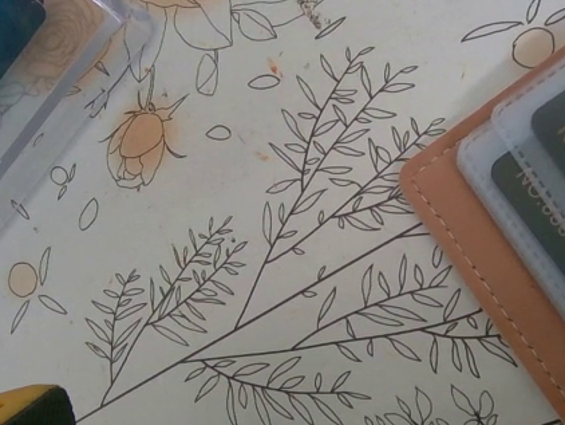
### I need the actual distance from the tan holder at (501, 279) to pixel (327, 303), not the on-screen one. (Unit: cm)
3.6

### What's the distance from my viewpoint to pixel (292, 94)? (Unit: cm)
11.8

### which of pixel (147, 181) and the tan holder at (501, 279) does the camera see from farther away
pixel (147, 181)

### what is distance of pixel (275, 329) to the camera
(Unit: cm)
11.6

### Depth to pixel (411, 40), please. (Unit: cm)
11.0

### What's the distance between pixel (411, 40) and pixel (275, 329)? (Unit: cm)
6.8

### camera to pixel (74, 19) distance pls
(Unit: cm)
13.7

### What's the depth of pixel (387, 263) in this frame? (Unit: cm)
10.8

